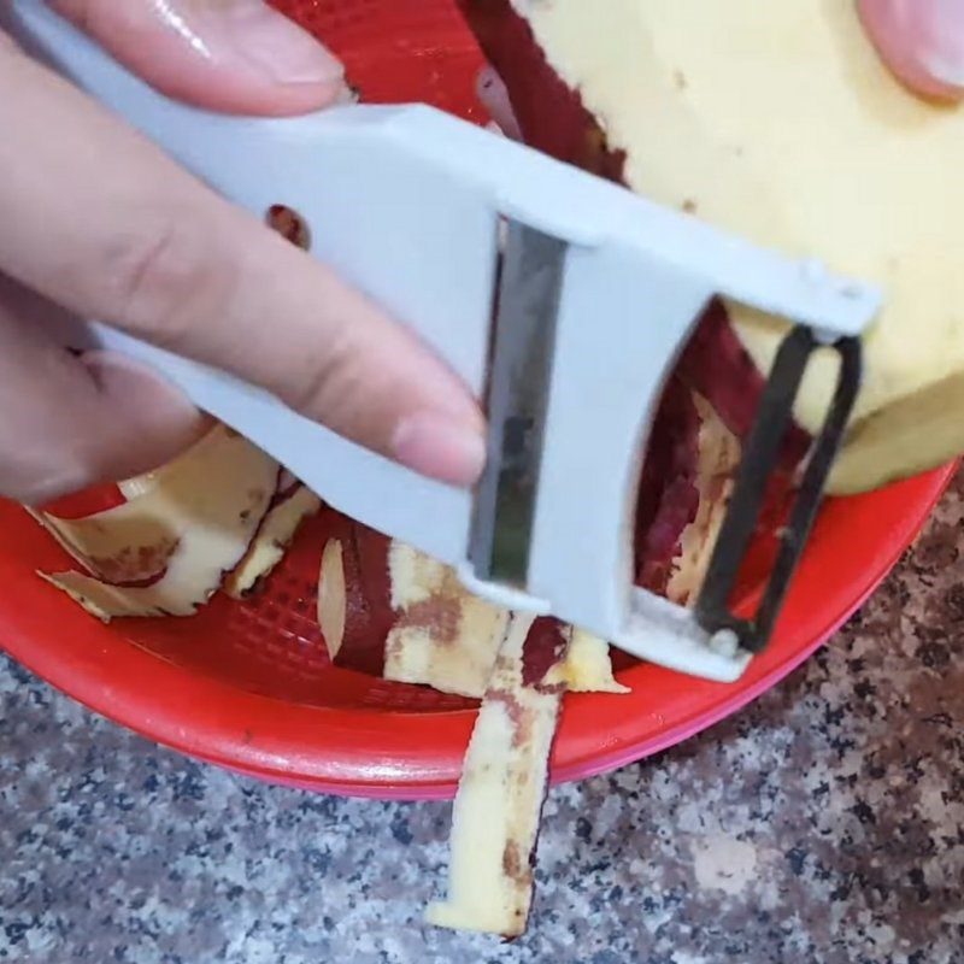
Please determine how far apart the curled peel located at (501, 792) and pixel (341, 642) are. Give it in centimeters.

7.4

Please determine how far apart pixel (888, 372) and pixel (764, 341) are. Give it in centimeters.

2.1

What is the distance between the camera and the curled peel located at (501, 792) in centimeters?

43.9

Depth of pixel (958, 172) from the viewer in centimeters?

35.1

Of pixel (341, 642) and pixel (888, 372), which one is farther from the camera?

pixel (341, 642)

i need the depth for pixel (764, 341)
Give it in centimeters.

34.4

